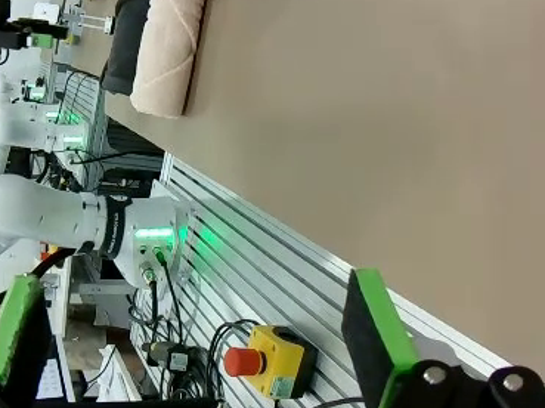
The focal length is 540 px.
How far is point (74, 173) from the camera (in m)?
2.138
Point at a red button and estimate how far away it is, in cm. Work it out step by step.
Location: (244, 361)
Opposite edges: (223, 362), (263, 362)
Span in pixels = 263 − 223 = 40 px
True span ≈ 4.9 cm
Distance = focal length × true span / span in pixels = 540 × 4.9 / 40 = 66.2 cm
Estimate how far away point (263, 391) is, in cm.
63.8
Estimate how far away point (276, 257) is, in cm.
73.9
